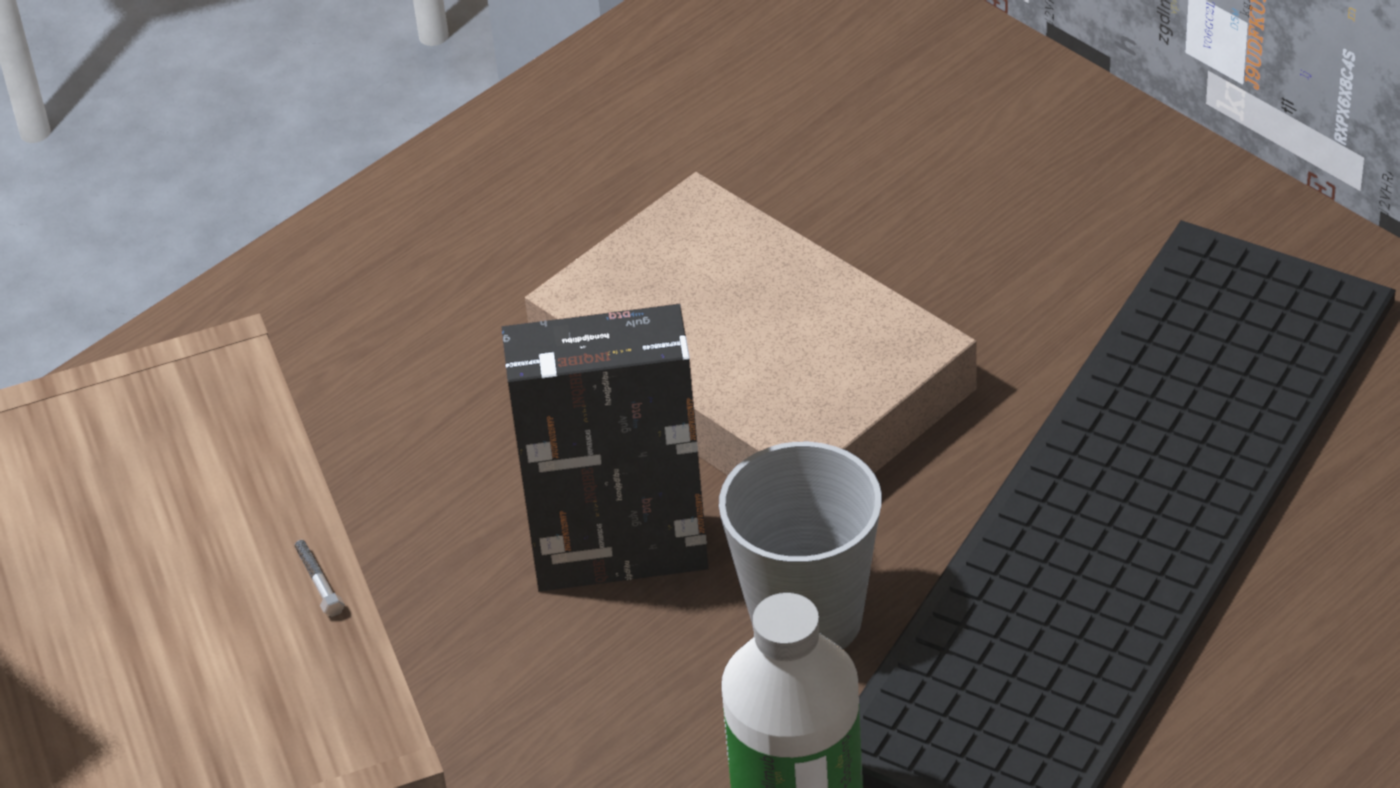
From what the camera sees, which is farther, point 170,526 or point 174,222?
point 174,222

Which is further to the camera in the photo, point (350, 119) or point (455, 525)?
point (350, 119)

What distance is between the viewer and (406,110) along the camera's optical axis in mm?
3044

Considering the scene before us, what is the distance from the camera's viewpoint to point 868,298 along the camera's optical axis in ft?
5.99

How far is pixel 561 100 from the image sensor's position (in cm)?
201.8

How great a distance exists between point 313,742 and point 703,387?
0.56 m

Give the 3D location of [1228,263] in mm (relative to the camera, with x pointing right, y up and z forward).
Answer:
(297, 73, 1859)

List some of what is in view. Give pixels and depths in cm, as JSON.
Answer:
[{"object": "keyboard", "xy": [1118, 522], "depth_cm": 172.7}, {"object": "cup", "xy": [804, 521], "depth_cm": 170.8}]

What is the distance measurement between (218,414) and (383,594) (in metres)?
0.37

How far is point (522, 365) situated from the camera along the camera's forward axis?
1634 millimetres

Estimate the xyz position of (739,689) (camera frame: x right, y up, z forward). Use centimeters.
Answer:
(1.8, -13.7, 153.5)

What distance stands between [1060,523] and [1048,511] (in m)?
0.01

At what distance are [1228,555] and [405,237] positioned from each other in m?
0.53

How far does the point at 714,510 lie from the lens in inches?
69.83

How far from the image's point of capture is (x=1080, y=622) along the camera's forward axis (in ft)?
5.52

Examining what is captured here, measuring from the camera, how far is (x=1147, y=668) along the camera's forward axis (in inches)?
65.42

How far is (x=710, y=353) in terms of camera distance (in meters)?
1.80
